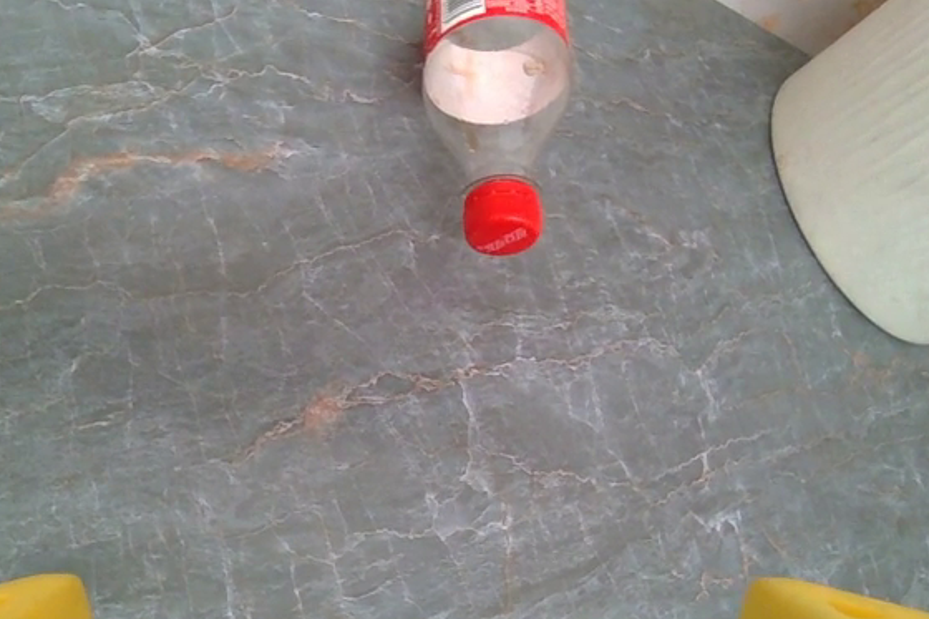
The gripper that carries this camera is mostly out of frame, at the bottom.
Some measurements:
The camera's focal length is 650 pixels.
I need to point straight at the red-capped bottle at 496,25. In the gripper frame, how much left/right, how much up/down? 31 mm right, then 81 mm up
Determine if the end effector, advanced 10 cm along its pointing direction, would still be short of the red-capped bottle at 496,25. yes
